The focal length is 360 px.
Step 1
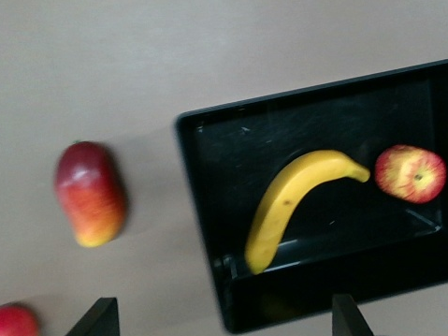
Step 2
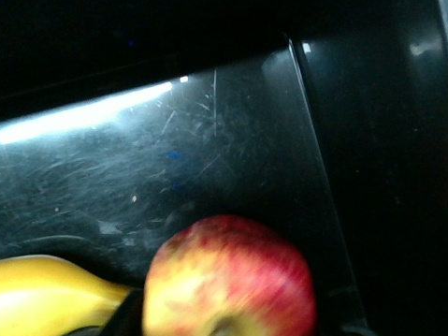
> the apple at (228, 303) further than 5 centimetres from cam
Yes.
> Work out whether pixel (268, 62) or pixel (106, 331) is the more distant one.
Pixel (268, 62).
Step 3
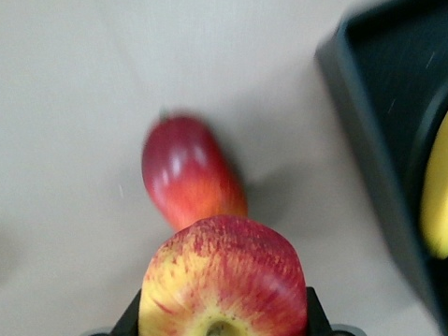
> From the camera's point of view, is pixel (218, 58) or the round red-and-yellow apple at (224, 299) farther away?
Pixel (218, 58).
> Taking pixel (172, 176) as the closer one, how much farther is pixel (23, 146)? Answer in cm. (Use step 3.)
Approximately 5.2 centimetres.
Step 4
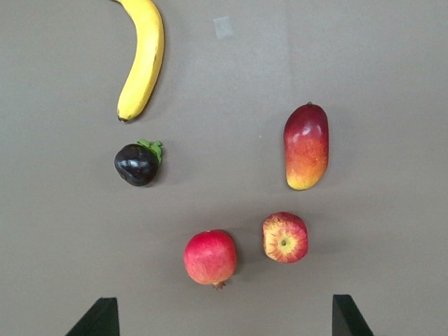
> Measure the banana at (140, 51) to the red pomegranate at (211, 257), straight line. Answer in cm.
Approximately 30.2 centimetres.
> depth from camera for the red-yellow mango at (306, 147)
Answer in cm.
Approximately 48.2 centimetres.
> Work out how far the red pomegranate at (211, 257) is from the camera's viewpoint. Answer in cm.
Approximately 50.7 centimetres.
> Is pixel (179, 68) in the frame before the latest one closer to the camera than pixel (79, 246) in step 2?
No.
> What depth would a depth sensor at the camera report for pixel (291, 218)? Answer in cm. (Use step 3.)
Approximately 31.7 centimetres.
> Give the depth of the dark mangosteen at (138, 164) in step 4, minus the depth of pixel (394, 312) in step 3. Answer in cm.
17.4 centimetres.
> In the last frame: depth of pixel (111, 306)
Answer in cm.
Approximately 14.9 centimetres.
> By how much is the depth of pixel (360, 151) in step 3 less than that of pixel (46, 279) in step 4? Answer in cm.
35.1 centimetres.
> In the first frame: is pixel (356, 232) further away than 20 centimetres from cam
Yes.
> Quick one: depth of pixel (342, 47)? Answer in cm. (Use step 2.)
Approximately 13.6 centimetres.
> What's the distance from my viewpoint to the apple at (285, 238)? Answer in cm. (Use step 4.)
Approximately 49.3 centimetres.
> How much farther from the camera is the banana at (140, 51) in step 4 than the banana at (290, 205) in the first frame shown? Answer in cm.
8.1 centimetres.
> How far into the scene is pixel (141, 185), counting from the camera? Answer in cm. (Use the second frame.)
Approximately 18.1 centimetres.
